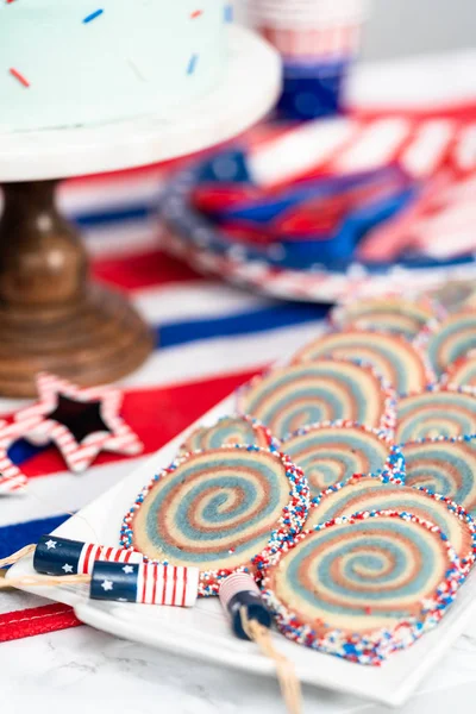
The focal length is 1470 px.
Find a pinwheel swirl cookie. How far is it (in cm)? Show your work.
Location: (363, 584)
Edge pixels: (268, 603), (458, 565)
Span in pixels = √((458 − 268)² + (603 − 565)²) = 194 px
Physical span ≈ 6.0 cm
Depth = focal length × physical span ÷ span in pixels = 1470 × 6.0 ÷ 194 = 45.5 cm
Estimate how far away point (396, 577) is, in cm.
45.6
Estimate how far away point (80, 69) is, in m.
0.52
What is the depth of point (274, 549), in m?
0.47
